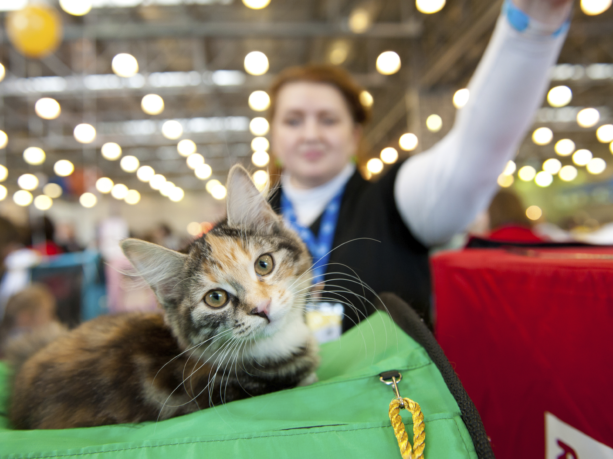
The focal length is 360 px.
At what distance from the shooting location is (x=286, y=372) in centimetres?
73

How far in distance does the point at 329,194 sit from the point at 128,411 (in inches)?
38.3

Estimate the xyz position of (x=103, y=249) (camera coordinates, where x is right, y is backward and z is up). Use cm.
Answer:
(-246, -429, -24)

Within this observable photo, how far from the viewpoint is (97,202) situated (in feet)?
50.7

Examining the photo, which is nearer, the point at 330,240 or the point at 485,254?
the point at 485,254

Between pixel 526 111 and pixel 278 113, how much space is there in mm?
930

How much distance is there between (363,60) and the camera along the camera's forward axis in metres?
7.96

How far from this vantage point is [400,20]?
6820 millimetres

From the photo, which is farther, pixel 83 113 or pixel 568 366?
pixel 83 113

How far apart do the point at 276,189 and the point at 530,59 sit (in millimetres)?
657

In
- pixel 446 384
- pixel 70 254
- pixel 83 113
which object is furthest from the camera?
pixel 83 113

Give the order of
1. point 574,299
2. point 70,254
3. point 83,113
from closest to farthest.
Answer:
1. point 574,299
2. point 70,254
3. point 83,113

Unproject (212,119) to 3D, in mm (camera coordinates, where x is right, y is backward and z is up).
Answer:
(-2846, -10674, 3314)

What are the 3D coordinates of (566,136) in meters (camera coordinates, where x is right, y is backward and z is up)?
(10.19, -14.03, 3.66)

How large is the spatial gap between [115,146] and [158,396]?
8216 mm

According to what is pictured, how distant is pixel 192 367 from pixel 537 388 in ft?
2.30

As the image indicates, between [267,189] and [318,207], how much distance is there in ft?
2.00

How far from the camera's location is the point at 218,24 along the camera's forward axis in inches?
233

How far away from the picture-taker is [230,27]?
5956 millimetres

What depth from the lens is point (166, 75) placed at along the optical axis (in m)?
7.73

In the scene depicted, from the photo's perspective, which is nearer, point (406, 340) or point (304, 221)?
point (406, 340)

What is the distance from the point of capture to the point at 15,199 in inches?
489

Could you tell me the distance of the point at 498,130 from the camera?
88cm
